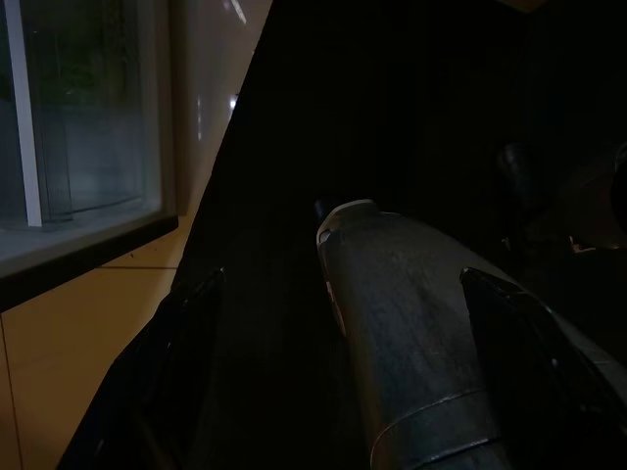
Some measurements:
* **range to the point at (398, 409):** 104 millimeters
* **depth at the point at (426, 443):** 94 millimeters
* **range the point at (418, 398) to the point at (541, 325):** 41 millimeters
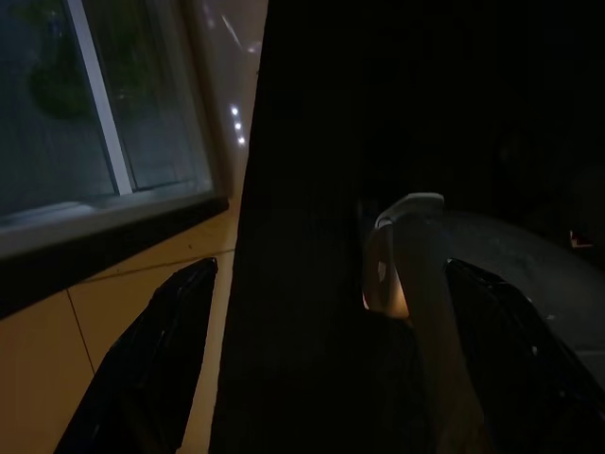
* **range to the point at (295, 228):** 607 millimeters
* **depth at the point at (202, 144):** 518 millimeters
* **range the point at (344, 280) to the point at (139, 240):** 389 millimeters
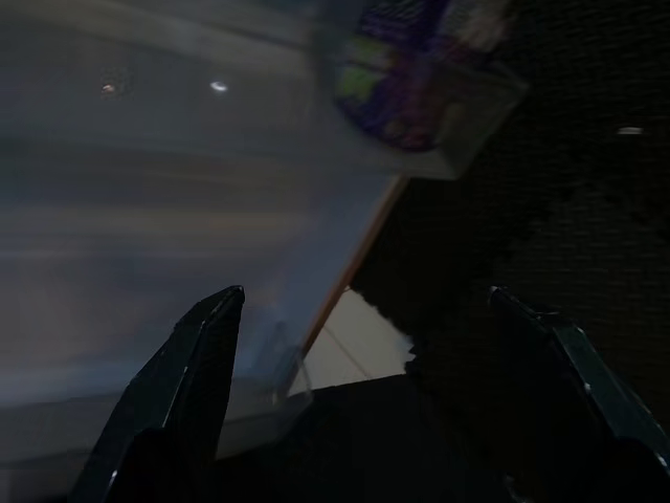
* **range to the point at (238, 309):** 106 millimeters
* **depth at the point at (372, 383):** 910 millimeters
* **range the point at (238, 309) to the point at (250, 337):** 364 millimeters
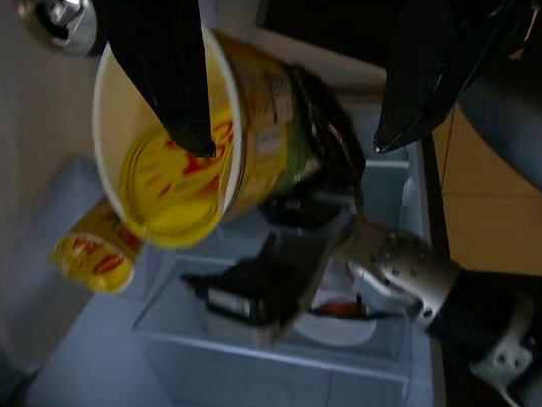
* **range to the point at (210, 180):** 190 millimeters
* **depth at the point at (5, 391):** 422 millimeters
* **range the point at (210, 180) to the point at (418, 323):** 206 millimeters
